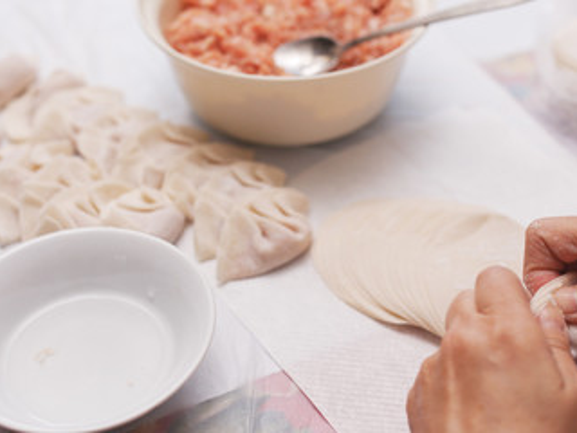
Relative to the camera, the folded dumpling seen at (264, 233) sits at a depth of 22.5 in.
